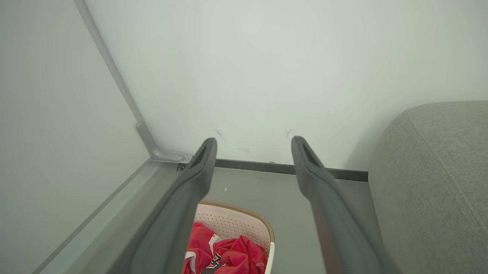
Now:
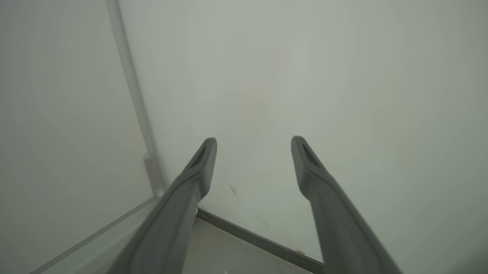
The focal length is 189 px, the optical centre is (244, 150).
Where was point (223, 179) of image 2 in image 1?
[212, 124]
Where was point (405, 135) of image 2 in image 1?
[329, 77]
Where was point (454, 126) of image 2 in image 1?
[357, 69]
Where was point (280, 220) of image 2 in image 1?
[256, 146]
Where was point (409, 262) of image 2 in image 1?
[336, 157]
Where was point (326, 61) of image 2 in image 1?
[277, 28]
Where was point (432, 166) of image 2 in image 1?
[345, 96]
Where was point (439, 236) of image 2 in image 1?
[351, 138]
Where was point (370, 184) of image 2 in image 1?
[311, 112]
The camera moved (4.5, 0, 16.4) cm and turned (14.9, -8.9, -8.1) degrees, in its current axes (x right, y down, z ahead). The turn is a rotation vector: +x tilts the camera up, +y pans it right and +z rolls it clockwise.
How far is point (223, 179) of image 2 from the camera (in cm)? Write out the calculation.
Match in image 1: (212, 124)
Lens distortion: small
Corrected for the turn = (212, 124) rotated by (-14.9, 8.9, 8.1) degrees = (242, 171)
Parallax in x = 242 − 223 = 19 px
Pixels from centre = 242 − 244 = -2 px
Depth = (focal length × move right − pixels from centre × move ahead) / parallax = (189 × 4.5 − (-2) × 16.4) / 19 = (850.5 − (-32.8)) / 19 = 883.3 / 19 = 46.5 cm
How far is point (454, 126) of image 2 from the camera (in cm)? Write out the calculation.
Match in image 1: (357, 69)
Lens distortion: too large to triangulate
Depth ≈ 26.2 cm
